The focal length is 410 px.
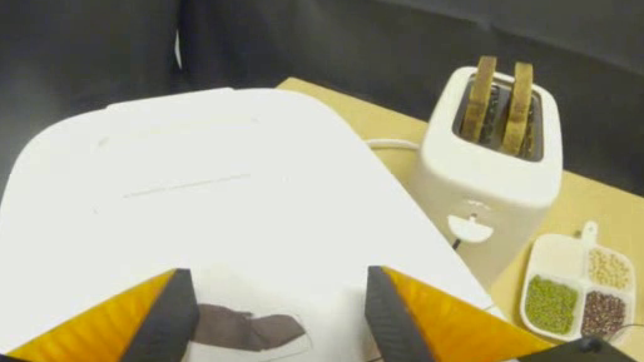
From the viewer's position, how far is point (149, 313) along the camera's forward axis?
12.1 centimetres

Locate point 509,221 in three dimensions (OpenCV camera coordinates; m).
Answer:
(0.168, 0.047, 0.331)

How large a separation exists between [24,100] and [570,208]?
992 mm

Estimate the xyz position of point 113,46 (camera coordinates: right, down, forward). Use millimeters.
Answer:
(-423, -297, 685)

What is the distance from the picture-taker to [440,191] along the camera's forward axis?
0.34 metres

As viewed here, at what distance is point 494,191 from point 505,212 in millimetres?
26

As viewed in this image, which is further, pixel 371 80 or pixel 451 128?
pixel 371 80

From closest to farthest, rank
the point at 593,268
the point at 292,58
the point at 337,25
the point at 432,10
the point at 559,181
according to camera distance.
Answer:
the point at 559,181 < the point at 593,268 < the point at 432,10 < the point at 337,25 < the point at 292,58

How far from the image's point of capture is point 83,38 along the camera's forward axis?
2.046ft

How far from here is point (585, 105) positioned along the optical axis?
61.2cm

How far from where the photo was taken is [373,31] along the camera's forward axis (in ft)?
2.31

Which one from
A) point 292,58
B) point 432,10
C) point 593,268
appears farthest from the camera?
point 292,58

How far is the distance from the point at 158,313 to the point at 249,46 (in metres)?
0.82

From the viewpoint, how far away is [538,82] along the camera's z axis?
0.63 metres

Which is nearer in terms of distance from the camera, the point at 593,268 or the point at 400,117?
the point at 593,268

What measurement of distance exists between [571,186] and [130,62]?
0.91 meters

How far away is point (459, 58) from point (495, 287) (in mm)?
460

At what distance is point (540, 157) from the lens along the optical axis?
0.35 meters

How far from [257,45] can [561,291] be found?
0.79 m

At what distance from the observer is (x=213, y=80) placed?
945 mm

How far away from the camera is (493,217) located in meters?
0.33

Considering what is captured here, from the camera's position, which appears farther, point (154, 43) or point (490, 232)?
point (154, 43)

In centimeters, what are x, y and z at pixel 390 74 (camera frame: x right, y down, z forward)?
(13.8, -23.1, 74.8)
